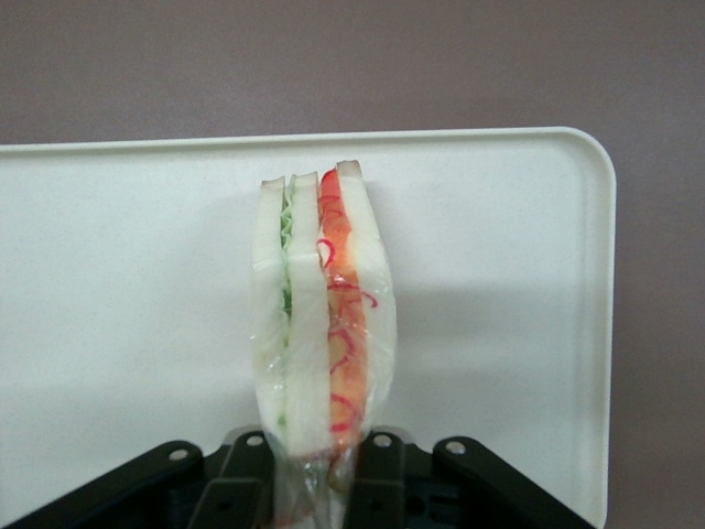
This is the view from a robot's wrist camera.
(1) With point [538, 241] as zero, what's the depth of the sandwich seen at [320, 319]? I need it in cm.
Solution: Looks like -11.5 cm.
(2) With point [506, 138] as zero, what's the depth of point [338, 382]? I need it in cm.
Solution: Looks like -11.6 cm.
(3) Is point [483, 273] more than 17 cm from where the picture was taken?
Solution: yes
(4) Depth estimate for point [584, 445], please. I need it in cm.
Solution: That's 26.0 cm.
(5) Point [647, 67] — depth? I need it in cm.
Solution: About 24.6 cm from the camera.
